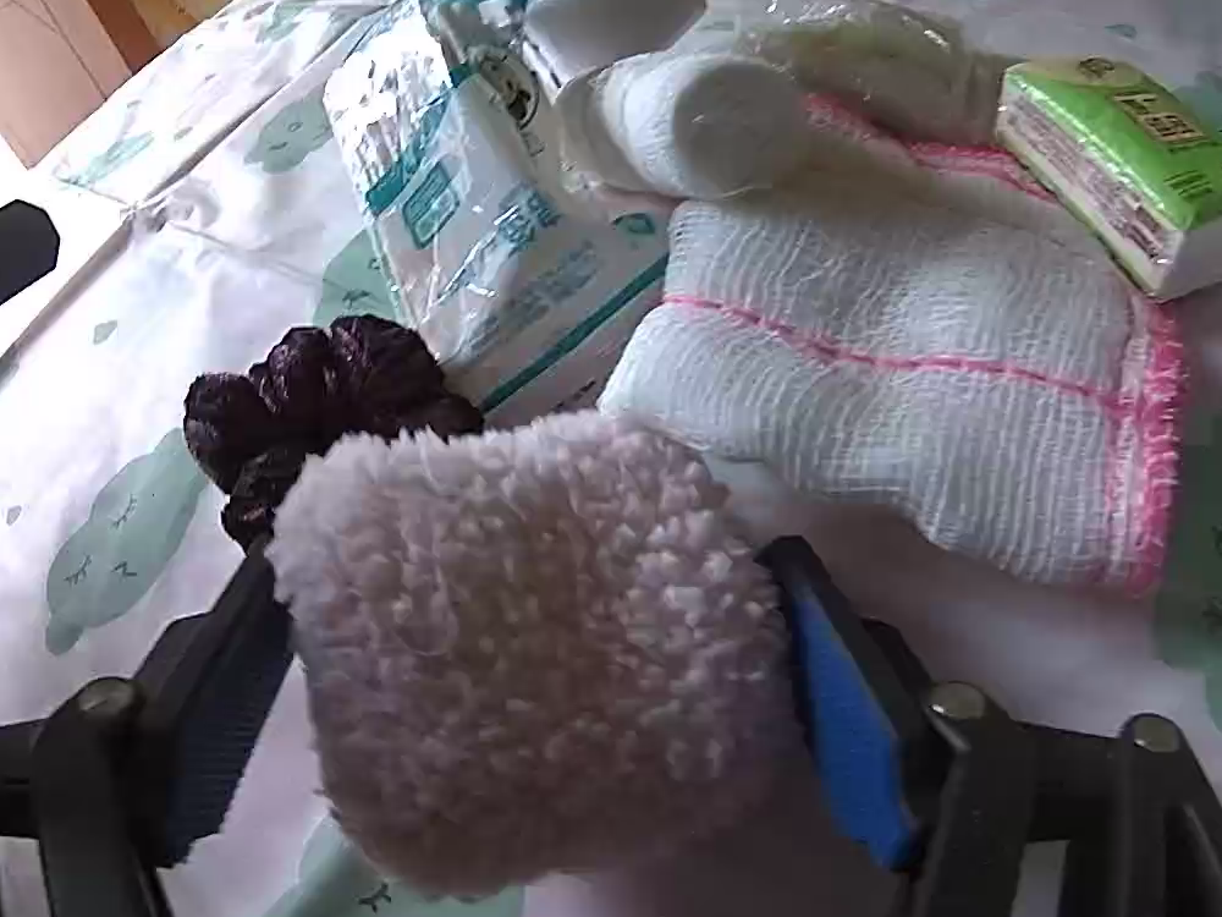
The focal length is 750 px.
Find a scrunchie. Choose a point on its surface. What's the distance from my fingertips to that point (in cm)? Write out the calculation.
Where the fingertips would meet: at (532, 554), depth: about 12.9 cm
Scrunchie: at (312, 400), depth: about 14.6 cm
Forward = object depth - fingertip depth = 14.6 - 12.9 = 1.7 cm
Right of the fingertips: about -4.4 cm
Down from the fingertips: about -2.6 cm
Straight-line distance = sqrt(forward^2 + right^2 + down^2) = sqrt(1.7^2 + (-4.4)^2 + (-2.6)^2) = 5.4 cm
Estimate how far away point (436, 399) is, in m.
0.15
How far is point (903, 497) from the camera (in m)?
0.10
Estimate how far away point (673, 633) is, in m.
0.09
